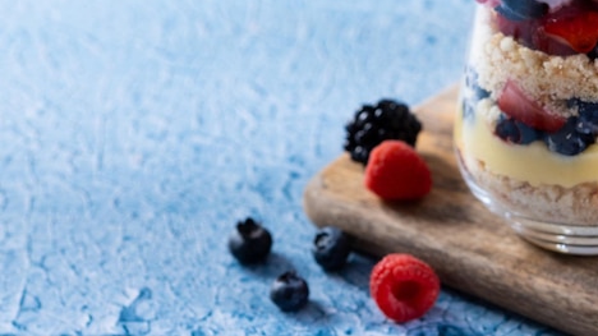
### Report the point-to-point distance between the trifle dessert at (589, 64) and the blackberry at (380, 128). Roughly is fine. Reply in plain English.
My estimate is 13 centimeters.

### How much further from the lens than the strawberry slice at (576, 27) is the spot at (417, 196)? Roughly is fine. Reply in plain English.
Around 9 centimeters deeper.

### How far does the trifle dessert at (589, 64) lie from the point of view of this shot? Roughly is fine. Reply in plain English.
Somewhere near 58 centimeters.

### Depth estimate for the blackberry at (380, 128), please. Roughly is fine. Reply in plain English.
69 centimeters from the camera.

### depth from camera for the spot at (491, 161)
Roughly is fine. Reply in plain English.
Estimated at 61 centimeters.

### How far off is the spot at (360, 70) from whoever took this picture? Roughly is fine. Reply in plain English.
Around 78 centimeters.

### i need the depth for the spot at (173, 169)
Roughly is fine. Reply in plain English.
Maybe 71 centimeters.

